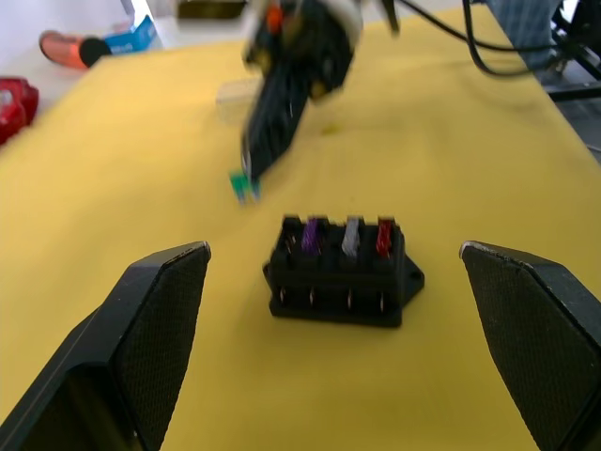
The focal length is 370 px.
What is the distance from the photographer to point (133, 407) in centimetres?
6.1

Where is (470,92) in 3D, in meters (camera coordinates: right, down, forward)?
(0.142, -0.109, 0.310)

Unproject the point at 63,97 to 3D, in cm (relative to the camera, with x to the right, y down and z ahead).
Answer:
(-29.3, -15.6, 46.0)

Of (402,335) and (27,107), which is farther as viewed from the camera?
(27,107)

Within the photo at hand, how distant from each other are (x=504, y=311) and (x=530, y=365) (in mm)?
13

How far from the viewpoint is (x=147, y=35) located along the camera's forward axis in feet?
1.958

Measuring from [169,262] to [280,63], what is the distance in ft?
0.587

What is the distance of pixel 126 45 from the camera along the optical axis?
0.553 meters

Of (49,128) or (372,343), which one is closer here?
(372,343)

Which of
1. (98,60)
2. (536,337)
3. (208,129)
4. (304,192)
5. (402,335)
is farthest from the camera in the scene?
(98,60)

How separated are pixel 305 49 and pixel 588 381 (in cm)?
20.8

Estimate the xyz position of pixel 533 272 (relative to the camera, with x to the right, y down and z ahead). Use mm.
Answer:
(46, 10, 73)

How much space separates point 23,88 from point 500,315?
527 mm

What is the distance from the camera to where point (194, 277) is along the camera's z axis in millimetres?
90

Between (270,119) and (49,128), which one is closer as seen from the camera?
(270,119)

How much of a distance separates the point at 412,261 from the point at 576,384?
0.446ft

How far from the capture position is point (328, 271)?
165 mm

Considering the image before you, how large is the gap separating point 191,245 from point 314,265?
0.083 meters

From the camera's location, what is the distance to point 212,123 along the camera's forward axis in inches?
13.52

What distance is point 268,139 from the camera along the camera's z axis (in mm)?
218

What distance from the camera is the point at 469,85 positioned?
0.318 meters

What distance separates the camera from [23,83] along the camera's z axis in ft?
1.422

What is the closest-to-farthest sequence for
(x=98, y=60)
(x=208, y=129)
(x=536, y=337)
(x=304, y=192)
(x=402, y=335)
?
1. (x=536, y=337)
2. (x=402, y=335)
3. (x=304, y=192)
4. (x=208, y=129)
5. (x=98, y=60)
